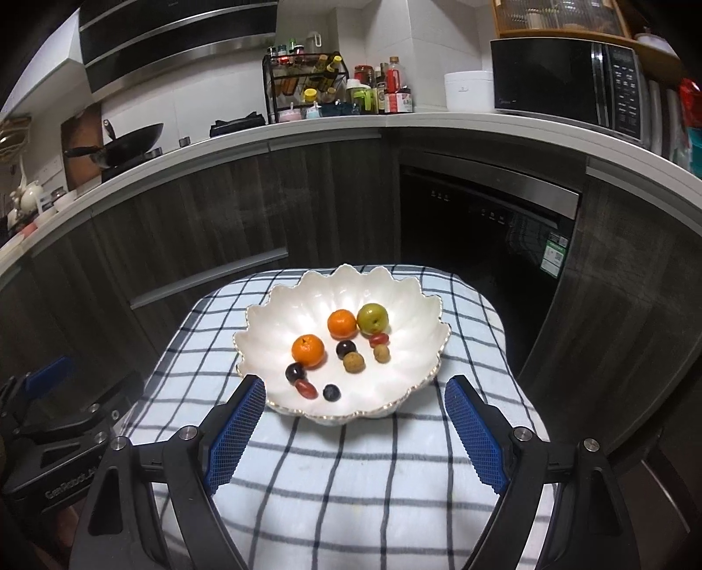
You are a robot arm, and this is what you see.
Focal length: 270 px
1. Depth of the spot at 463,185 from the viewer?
57.9 centimeters.
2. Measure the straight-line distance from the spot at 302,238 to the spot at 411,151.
43.5 centimeters.
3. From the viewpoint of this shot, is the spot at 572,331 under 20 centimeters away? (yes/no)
No.
